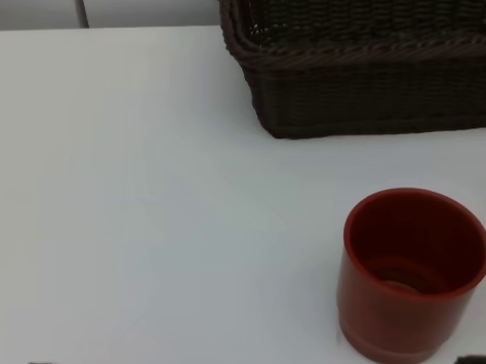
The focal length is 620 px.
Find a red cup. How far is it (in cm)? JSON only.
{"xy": [415, 270], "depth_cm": 44.0}
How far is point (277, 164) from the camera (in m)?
0.540
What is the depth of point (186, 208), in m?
0.504
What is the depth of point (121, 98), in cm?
59.2
